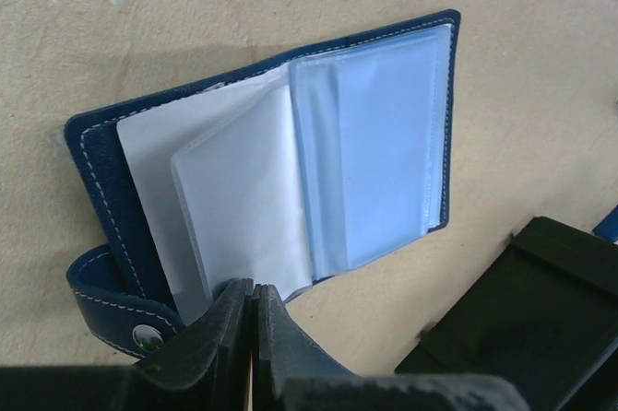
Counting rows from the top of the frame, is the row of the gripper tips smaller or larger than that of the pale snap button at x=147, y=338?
Smaller.
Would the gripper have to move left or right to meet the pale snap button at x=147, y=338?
Left.
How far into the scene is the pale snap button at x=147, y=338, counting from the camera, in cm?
10.9 centimeters.
